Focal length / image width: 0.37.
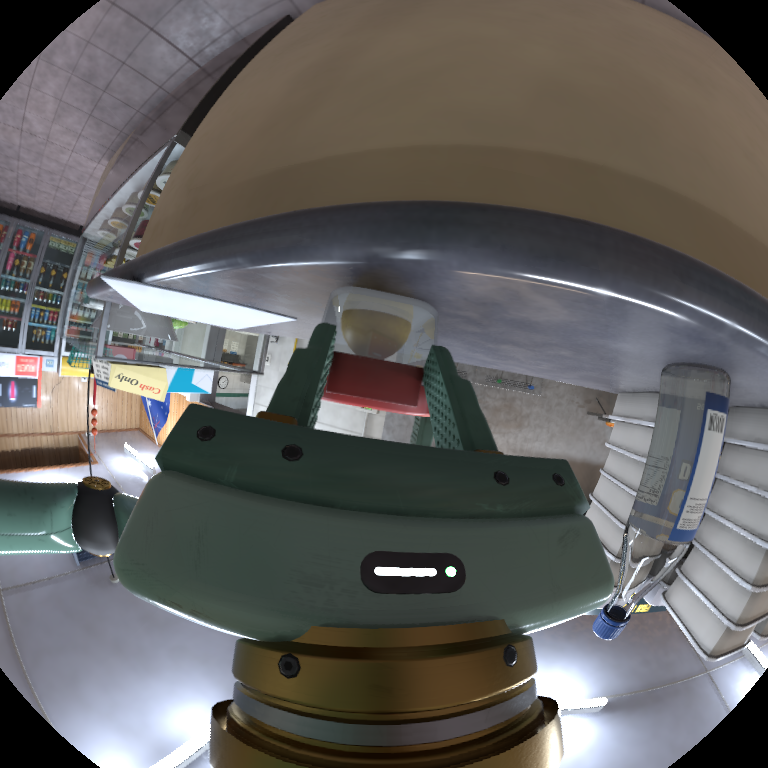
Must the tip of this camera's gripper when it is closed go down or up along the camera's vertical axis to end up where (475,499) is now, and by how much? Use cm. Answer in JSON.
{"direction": "down", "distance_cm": 4.4}

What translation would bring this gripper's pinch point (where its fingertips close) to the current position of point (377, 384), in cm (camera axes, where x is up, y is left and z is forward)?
(-1.8, 0.2, -0.1)

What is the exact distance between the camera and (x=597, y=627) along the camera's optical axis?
13.5 cm

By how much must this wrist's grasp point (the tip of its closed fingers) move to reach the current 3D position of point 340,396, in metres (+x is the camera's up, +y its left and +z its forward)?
(-0.024, 0.021, -0.002)

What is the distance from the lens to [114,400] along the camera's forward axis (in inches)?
135.50

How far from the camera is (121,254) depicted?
0.377 meters

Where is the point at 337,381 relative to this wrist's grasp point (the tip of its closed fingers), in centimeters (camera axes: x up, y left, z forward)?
(-1.7, 2.3, -0.3)

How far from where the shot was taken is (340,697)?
0.065ft

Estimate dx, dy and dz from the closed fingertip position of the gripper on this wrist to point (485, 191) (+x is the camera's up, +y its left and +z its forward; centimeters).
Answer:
(11.9, -7.4, 1.2)

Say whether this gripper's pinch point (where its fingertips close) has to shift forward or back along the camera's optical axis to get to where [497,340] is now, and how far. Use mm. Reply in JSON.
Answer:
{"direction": "forward", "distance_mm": 92}

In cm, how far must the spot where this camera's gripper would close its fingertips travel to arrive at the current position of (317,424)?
261.7

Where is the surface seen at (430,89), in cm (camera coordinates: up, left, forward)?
(29.8, -4.7, 17.9)

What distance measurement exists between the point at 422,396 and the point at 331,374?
5.0 centimetres

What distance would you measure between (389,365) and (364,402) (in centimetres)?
2.4

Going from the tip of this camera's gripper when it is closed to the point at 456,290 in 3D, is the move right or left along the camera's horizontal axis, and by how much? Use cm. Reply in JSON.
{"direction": "right", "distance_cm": 3.9}

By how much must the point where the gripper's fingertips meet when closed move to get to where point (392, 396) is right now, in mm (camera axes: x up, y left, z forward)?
(-24, -6, 1)

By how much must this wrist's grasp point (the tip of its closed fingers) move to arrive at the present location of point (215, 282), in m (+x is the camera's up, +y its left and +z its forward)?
(0.065, 0.135, 0.044)

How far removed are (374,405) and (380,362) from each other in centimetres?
2.3

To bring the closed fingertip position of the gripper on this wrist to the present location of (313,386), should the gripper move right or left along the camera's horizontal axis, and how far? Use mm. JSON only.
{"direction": "left", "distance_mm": 23}

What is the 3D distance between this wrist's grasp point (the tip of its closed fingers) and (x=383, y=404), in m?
0.029
